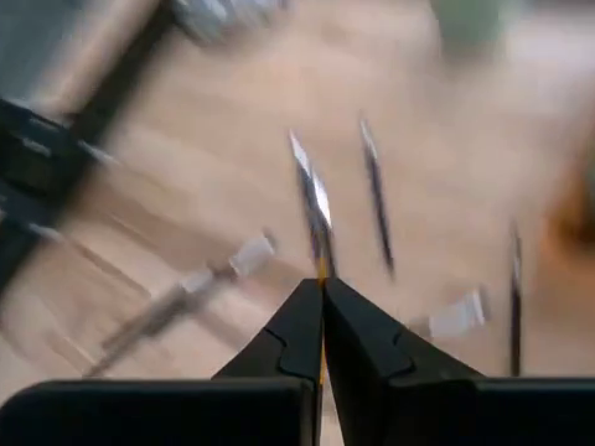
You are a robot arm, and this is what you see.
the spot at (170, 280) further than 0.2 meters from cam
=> yes
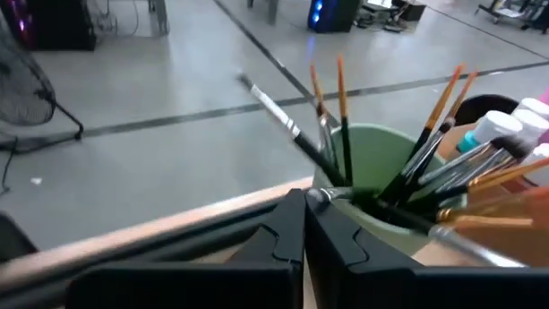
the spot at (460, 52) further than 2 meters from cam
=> yes
